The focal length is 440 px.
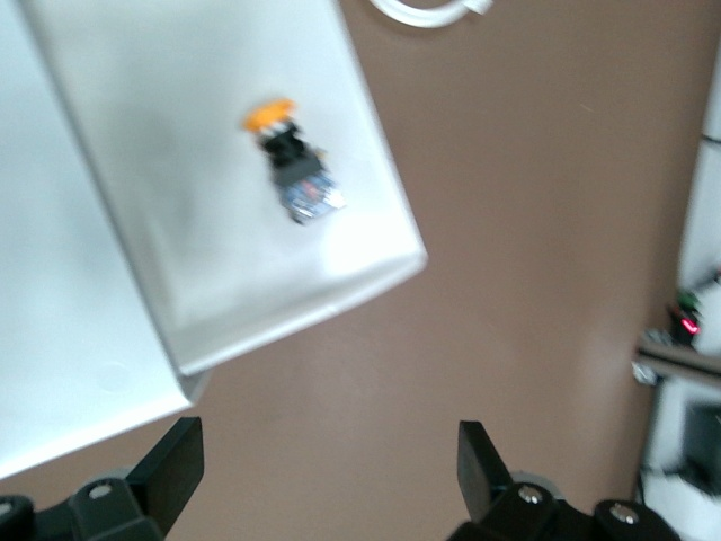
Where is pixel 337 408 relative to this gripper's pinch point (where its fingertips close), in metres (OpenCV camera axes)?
(-0.022, 0.112, 0.386)

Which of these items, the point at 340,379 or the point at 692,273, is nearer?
the point at 340,379

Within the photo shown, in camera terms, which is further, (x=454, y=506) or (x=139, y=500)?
(x=454, y=506)

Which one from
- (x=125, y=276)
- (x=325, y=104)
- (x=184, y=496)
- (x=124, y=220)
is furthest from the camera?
(x=325, y=104)

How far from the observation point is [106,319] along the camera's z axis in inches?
9.61

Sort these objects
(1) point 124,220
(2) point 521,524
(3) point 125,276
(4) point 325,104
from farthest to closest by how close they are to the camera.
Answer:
(4) point 325,104 > (1) point 124,220 > (3) point 125,276 > (2) point 521,524

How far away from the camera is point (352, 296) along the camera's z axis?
11.68 inches

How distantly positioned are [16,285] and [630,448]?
0.747 m

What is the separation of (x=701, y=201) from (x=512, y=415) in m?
0.421

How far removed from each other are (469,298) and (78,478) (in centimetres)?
51.7

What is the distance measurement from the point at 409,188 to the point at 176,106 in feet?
1.028

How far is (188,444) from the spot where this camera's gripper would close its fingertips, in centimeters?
5.2

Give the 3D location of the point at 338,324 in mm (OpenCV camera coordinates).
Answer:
(-31, 65, 545)

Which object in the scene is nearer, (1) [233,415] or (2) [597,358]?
(1) [233,415]

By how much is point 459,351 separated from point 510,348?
75 mm

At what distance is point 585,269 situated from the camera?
0.605m

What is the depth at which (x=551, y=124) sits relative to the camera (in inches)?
23.02

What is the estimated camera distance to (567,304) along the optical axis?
60.2cm

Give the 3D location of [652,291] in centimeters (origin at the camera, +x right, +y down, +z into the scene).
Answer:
(42.0, 2.8, 62.7)

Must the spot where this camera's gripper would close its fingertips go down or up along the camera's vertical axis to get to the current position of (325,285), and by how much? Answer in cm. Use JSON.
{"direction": "up", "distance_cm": 5.0}

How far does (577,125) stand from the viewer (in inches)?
23.30

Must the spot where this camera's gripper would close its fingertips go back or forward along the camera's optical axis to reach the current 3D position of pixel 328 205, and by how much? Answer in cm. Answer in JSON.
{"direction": "forward", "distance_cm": 13.8}

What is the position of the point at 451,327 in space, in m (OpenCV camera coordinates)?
(0.115, 0.072, 0.573)

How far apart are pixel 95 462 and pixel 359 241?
1.402 ft

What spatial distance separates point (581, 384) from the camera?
2.011ft

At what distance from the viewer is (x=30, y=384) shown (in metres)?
0.241

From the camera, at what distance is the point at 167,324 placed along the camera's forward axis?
31.0 centimetres
